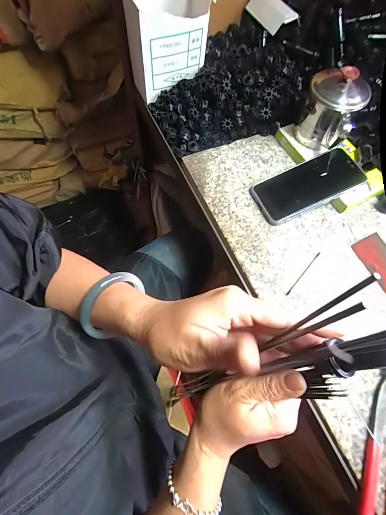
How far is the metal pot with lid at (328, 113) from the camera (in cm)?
38.9
